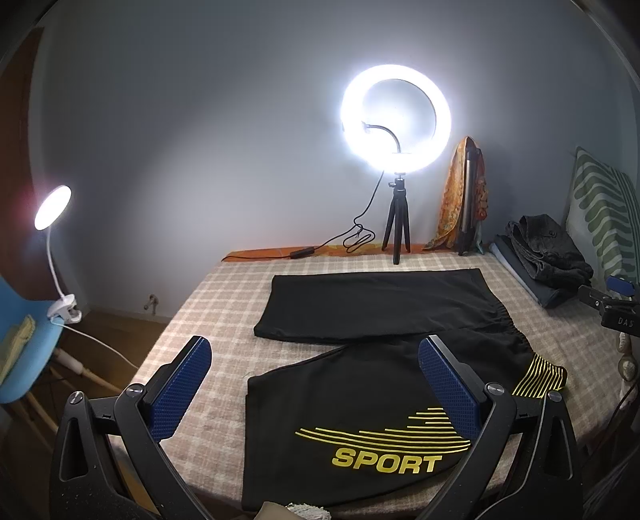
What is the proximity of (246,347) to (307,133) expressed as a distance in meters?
0.507

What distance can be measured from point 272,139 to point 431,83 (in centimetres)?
41.9

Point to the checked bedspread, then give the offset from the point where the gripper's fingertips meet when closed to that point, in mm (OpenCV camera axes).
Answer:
[224,304], offset (-196, 51, 368)

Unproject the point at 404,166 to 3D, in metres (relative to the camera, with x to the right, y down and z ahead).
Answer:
(0.207, -0.229, 0.516)

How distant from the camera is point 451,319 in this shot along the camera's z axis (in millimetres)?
367

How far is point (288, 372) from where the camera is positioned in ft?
1.061

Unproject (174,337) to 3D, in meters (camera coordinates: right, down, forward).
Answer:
(-0.279, 0.144, 0.413)

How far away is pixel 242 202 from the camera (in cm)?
66.1

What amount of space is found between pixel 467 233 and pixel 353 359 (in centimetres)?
48.7

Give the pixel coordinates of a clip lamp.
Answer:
[53, 209]

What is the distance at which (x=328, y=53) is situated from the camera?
444 mm

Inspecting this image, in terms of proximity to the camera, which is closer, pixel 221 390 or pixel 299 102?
pixel 221 390

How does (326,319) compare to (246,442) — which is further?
(326,319)

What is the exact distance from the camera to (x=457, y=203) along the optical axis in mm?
565

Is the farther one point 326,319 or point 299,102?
point 299,102

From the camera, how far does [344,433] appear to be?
23.9 centimetres

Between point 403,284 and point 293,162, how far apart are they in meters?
0.403

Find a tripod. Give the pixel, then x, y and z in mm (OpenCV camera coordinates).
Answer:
[399, 207], at (200, -139, 557)

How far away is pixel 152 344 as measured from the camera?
83.8cm

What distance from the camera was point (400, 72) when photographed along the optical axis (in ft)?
1.296
